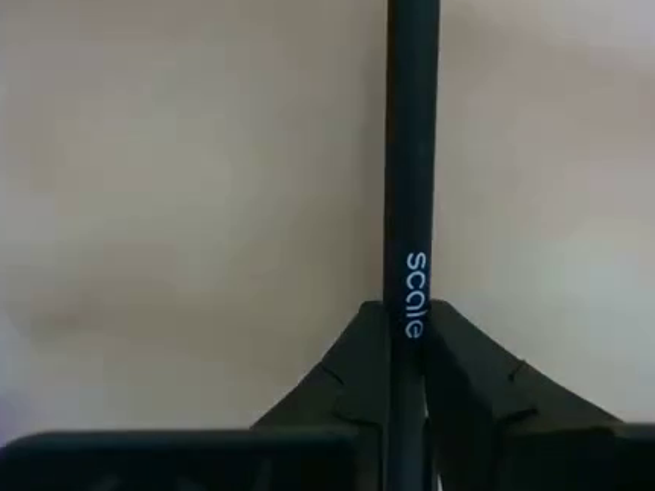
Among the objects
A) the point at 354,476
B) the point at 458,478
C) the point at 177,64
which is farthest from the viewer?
the point at 177,64

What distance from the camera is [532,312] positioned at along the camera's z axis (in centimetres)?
12.2

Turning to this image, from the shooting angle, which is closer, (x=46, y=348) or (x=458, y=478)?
(x=458, y=478)

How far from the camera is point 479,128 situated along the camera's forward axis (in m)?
0.116

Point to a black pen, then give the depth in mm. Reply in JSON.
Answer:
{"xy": [412, 155], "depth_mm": 94}

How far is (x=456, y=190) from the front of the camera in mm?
118

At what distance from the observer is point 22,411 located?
12.3cm

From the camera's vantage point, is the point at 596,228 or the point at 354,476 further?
the point at 596,228

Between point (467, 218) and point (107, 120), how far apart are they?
8.6 centimetres

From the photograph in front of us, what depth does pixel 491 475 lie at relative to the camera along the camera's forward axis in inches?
2.42

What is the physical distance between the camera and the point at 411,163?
3.71 inches

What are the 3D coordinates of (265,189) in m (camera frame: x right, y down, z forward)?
(-0.014, -0.013, 0.117)

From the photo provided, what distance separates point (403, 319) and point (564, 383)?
59 millimetres

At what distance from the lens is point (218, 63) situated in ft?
0.372

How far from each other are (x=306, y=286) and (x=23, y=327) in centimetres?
6.6

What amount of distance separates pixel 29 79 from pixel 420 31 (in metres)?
0.086

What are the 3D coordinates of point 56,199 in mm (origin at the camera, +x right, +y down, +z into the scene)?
(-61, -10, 117)

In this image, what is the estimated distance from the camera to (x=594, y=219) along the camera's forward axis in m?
0.119
